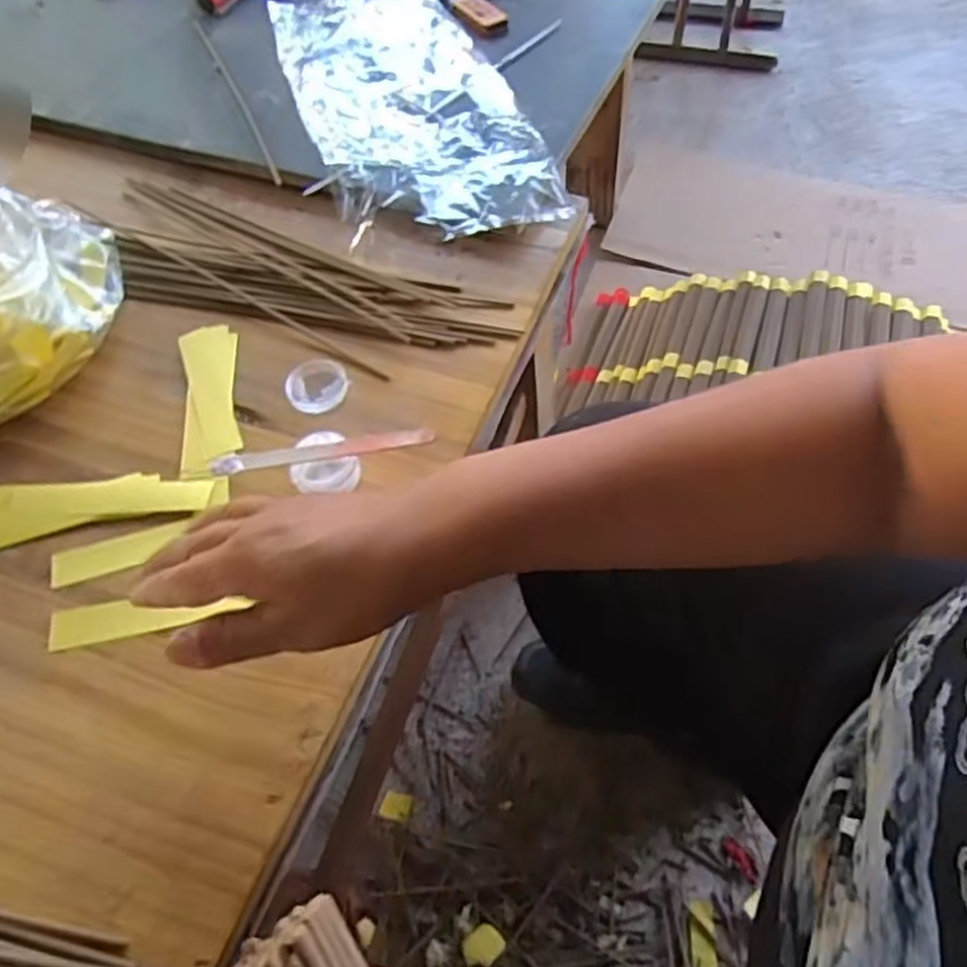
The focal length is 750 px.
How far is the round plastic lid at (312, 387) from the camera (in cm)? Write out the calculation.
Endpoints: (283, 387), (349, 387)
True span: about 4.2 cm
Apparent span = 349 - 283 = 66 px
Depth = focal length * true span / apparent span = 750 * 4.2 / 66 = 47.7 cm
